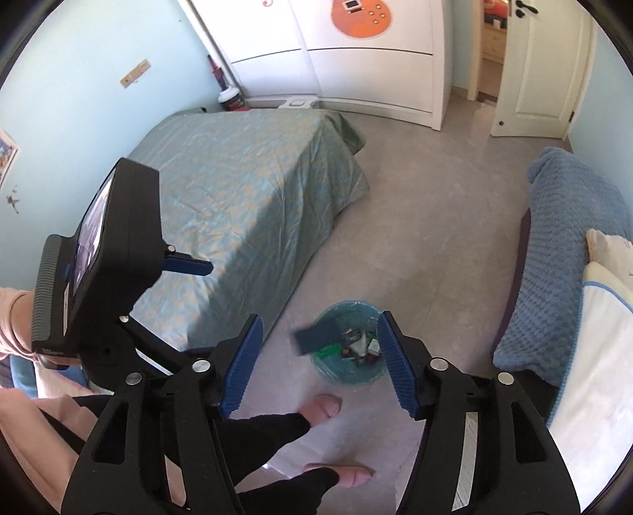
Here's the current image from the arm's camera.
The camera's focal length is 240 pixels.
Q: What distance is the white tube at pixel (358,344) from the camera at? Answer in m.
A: Around 0.80 metres.
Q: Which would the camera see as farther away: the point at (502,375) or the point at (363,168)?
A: The point at (363,168).
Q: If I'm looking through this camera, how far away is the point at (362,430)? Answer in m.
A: Around 0.72 metres.
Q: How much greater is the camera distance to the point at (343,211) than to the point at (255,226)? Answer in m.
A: Around 0.44 metres.
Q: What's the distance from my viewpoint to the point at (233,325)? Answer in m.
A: Around 0.72 metres.
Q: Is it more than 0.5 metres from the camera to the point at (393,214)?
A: Yes.
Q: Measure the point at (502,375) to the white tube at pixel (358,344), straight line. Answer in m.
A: Around 0.78 metres.
